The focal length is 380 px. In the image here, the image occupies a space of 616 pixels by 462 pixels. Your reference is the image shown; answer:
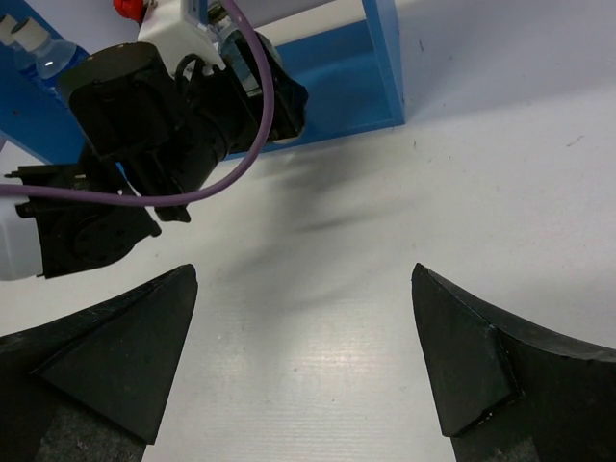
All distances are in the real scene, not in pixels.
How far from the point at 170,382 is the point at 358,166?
340 mm

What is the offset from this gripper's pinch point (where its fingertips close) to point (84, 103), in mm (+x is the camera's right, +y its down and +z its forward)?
(-140, -97, 86)

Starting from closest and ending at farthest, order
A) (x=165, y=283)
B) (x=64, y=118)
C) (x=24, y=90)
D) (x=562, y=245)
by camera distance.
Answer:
1. (x=165, y=283)
2. (x=562, y=245)
3. (x=24, y=90)
4. (x=64, y=118)

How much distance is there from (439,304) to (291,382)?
265 millimetres

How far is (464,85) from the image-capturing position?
0.424 m

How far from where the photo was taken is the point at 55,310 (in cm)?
50.5

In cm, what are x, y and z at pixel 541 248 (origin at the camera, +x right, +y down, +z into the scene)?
(19.1, 1.7, 31.8)

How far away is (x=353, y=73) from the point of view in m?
0.485

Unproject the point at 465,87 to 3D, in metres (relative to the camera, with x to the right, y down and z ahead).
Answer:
(0.168, -0.160, 0.423)

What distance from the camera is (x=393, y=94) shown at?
0.396 metres

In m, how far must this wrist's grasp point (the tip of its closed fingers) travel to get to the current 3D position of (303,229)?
0.268

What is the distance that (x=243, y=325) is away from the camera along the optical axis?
390 millimetres

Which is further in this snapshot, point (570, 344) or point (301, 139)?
point (301, 139)

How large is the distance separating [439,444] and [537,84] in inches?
14.13

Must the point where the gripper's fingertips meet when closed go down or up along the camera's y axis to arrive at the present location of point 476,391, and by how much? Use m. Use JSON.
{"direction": "down", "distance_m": 0.020}

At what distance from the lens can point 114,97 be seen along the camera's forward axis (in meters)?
0.238

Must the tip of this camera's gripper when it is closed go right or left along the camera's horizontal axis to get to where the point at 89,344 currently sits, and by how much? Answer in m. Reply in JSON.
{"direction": "left", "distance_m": 0.044}

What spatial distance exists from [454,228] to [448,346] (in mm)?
266

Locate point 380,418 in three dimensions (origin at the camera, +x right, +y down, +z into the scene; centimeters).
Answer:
(5.3, 15.4, 30.6)

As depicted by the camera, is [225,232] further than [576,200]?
Yes

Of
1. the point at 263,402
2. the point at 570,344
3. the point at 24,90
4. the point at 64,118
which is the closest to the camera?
the point at 570,344

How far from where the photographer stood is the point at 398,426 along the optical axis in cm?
29.8

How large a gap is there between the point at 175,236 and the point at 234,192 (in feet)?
0.311

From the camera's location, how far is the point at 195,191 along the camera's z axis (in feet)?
1.032

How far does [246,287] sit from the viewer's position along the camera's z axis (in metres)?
0.409

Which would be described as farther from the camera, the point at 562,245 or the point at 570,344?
the point at 562,245

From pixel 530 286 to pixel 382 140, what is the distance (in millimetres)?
217
